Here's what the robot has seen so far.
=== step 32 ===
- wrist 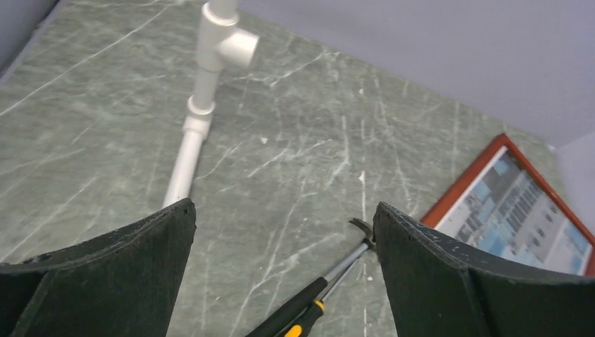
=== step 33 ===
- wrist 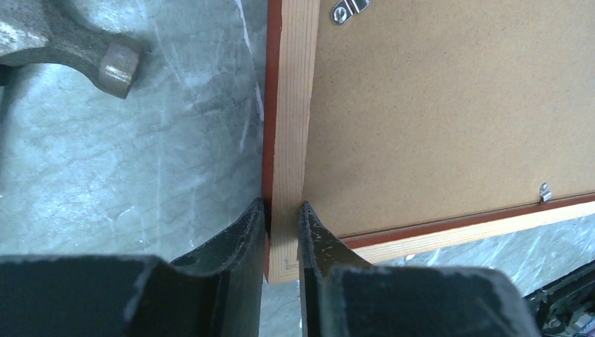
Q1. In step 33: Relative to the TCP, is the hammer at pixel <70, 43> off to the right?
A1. no

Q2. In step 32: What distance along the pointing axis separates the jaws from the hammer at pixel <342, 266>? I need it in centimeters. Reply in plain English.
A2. Something like 8.4 cm.

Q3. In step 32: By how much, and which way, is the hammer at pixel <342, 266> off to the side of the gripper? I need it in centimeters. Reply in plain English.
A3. Maybe 7.0 cm to the right.

